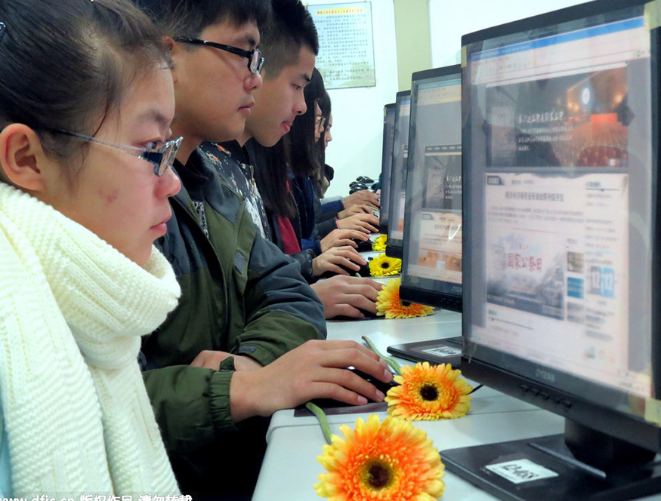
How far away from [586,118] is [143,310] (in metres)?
0.54

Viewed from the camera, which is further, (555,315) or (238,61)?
(238,61)

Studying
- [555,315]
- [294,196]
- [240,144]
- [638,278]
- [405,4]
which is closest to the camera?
[638,278]

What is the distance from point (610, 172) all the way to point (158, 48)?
23.7 inches

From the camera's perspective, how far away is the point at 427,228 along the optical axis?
1235 millimetres

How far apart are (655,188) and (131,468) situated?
0.65m

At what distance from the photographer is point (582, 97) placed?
605mm

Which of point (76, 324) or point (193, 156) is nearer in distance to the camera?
point (76, 324)

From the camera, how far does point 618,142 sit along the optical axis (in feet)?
1.84

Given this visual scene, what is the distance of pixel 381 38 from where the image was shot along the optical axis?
4.99 meters

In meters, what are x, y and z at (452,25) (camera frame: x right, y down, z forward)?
(0.85, -1.57, 4.58)

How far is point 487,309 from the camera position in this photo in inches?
29.8

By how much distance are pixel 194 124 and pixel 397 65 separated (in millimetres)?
3811

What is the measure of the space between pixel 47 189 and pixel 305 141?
220 centimetres

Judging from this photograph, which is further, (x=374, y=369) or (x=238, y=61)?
(x=238, y=61)

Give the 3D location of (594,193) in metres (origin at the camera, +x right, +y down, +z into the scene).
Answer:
(0.24, -0.05, 0.59)

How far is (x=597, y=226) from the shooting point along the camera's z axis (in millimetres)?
589

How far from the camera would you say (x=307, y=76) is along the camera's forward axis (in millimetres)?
2076

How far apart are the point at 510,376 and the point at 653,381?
0.20 m

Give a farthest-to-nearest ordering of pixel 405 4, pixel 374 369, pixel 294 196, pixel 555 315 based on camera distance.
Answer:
pixel 405 4, pixel 294 196, pixel 374 369, pixel 555 315

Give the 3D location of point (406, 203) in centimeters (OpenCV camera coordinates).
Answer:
(15, -9, 128)

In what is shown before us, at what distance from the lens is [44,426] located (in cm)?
68

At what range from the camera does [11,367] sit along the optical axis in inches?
26.8
